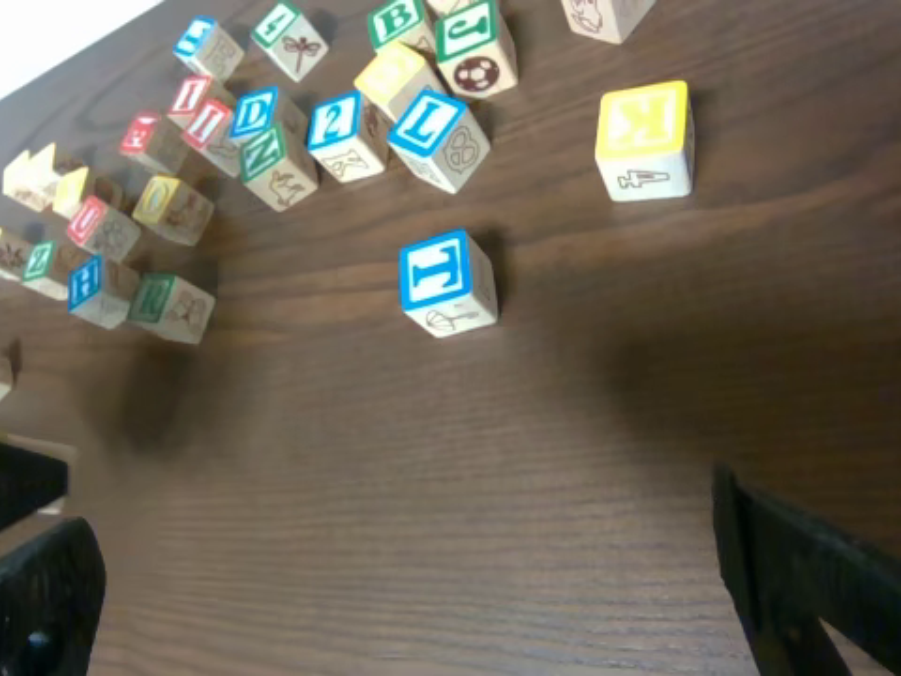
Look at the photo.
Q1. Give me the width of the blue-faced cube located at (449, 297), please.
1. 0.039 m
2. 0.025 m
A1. 1

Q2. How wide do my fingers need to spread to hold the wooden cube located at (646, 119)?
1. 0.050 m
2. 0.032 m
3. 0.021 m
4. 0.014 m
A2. 2

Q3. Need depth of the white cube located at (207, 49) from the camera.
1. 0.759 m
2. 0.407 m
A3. 2

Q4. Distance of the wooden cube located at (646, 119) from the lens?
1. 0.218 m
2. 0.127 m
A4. 1

